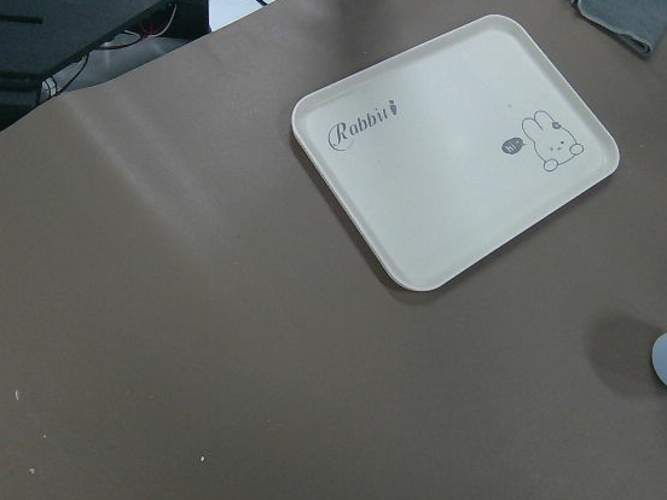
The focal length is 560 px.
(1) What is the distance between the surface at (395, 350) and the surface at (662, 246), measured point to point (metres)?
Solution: 0.315 m.
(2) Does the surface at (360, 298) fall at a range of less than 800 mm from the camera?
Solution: Yes.
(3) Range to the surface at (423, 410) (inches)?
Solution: 18.6 in.
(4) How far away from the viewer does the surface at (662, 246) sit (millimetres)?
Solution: 582 mm.
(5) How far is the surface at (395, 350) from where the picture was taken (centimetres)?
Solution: 48.3 cm.
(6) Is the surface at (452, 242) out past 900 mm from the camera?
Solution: No.
